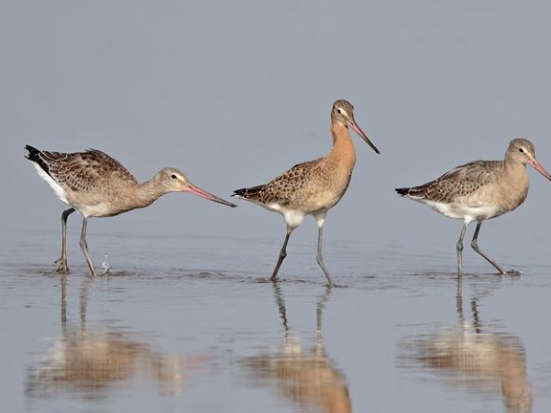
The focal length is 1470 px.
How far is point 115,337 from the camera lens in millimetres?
10492

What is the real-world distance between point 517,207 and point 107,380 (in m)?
8.46

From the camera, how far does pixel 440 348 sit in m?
10.4

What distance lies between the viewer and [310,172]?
14.2 m

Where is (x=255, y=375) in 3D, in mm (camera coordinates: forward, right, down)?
(9481, -127, 1091)

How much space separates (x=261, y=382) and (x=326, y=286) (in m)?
3.95

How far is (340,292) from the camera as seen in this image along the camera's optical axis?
12859mm

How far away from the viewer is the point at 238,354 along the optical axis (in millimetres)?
10014

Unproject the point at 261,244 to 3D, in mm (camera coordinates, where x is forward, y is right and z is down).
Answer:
(15584, -147, 401)

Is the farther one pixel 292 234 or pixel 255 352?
pixel 292 234

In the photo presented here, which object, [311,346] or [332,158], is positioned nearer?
[311,346]

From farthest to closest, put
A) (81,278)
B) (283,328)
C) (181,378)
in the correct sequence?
(81,278) → (283,328) → (181,378)

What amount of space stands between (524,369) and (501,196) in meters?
5.73

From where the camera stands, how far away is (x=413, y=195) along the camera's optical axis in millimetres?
16177

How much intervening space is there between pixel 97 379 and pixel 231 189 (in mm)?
7924

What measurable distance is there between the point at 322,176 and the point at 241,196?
1.24 m

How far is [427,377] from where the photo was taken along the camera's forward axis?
9507mm

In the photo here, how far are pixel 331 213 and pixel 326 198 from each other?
9.45ft

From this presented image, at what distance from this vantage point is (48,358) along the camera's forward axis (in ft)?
32.0

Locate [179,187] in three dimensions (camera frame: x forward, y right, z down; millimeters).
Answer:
(14317, -937, -182)

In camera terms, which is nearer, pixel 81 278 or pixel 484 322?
pixel 484 322

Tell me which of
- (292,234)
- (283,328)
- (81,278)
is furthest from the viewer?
(292,234)

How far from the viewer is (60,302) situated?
11996mm
